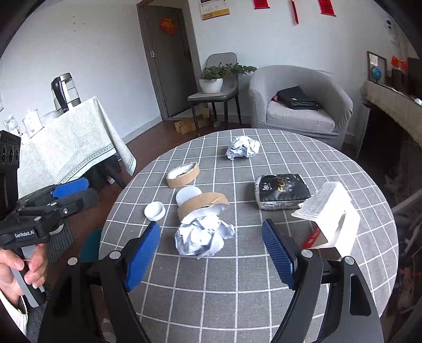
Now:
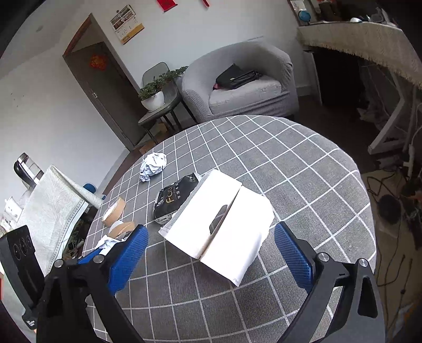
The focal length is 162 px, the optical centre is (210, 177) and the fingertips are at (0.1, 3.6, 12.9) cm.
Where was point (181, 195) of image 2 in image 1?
[293, 189]
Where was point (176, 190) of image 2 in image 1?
[288, 183]
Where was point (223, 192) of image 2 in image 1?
[344, 200]
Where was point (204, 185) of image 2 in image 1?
[336, 190]
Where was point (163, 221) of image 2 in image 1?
[269, 206]
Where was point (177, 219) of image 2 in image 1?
[321, 210]
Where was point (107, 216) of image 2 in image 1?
[176, 175]
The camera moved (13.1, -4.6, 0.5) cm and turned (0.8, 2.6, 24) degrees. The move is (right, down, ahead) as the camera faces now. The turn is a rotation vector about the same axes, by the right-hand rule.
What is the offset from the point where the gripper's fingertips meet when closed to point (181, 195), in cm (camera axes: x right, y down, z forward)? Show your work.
In image 1: (293, 189)
Lens distortion: too large to triangulate
Estimated depth ~ 19.1 cm
Right of the camera = (x - centre x) * depth / focal length = (181 - 210) * 19.1 / 162 = -3.4 cm
Down from the camera = (y - centre y) * depth / focal length = (195 - 177) * 19.1 / 162 = 2.1 cm
Offset = (right, down, depth) - fingertips = (-3.4, 2.1, 19.1) - (0.1, 3.6, 12.9) = (-3.5, -1.5, 6.2) cm
If I closed now, would that point be between the fingertips? no
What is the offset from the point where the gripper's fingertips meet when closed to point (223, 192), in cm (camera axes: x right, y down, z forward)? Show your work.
In image 1: (344, 200)
Lens distortion: too large to triangulate
Estimated depth ~ 13.6 cm
Right of the camera = (x - centre x) * depth / focal length = (223 - 210) * 13.6 / 162 = 1.1 cm
Down from the camera = (y - centre y) * depth / focal length = (192 - 177) * 13.6 / 162 = 1.3 cm
Offset = (right, down, depth) - fingertips = (1.1, 1.3, 13.6) - (0.1, 3.6, 12.9) = (1.0, -2.3, 0.7) cm
If I closed now, would that point be between the fingertips? no
